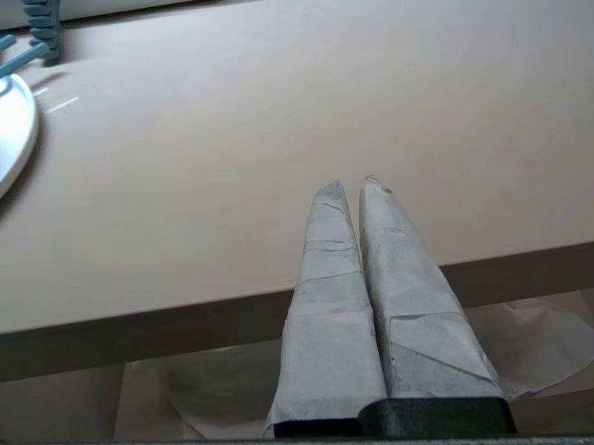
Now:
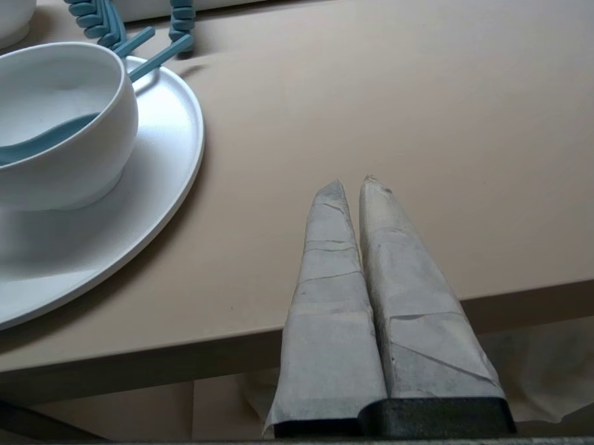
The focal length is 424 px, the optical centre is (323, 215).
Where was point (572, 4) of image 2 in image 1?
[427, 8]
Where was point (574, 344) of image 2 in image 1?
[494, 344]
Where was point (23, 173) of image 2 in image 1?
out of view
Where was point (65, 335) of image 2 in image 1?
out of view
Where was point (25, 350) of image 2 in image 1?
out of view
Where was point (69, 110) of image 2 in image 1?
out of view
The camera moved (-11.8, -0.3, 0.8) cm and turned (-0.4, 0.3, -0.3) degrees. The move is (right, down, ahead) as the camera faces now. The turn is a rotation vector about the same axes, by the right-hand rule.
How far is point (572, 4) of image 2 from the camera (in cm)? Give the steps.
Same point in image 1: (427, 8)
Lens distortion: small
Corrected for the turn = (427, 8) rotated by (0.4, -0.3, 0.3) degrees = (426, 5)
Parallax in x = 426 - 572 = -146 px
Pixels from centre = 426 - 323 = 103 px
Depth = (focal length * move right - pixels from centre * move ahead) / parallax = (424 * (-11.8) - 103 * 0.8) / (-146) = (-5003.2 - 82.4) / (-146) = -5085.6 / (-146) = 34.8 cm
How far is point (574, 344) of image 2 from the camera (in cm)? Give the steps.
Same point in image 1: (494, 344)
Lens distortion: small
Corrected for the turn = (494, 344) rotated by (0.4, -0.3, 0.3) degrees = (490, 341)
Parallax in x = 490 - 574 = -84 px
Pixels from centre = 490 - 323 = 167 px
Depth = (focal length * move right - pixels from centre * move ahead) / parallax = (424 * (-11.8) - 167 * 0.8) / (-84) = (-5003.2 - 133.6) / (-84) = -5136.8 / (-84) = 61.2 cm
